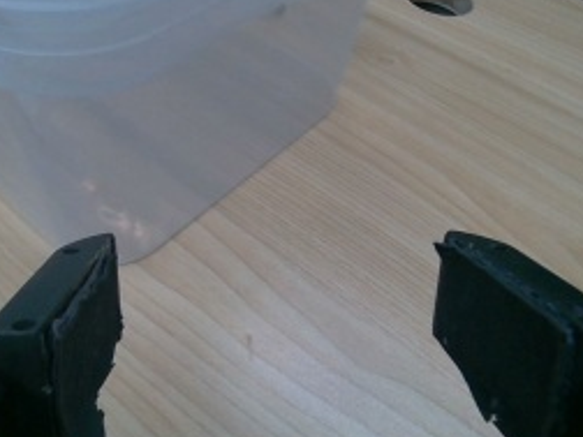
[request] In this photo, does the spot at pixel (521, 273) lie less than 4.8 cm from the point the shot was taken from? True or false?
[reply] False.
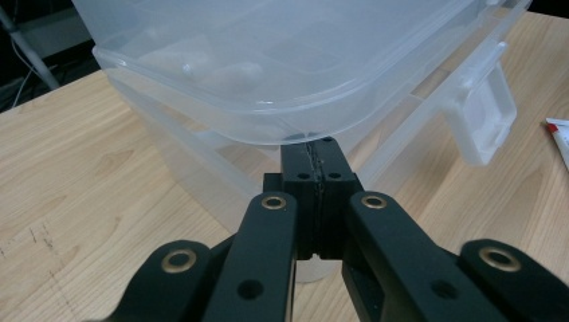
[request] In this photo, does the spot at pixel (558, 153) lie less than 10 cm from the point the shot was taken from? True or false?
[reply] False.
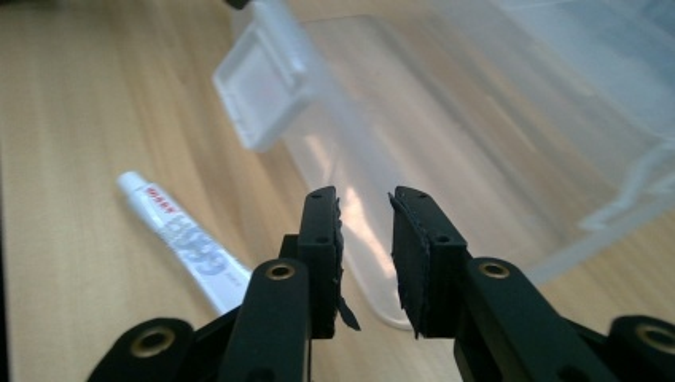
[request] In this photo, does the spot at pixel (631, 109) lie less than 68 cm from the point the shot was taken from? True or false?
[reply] True.
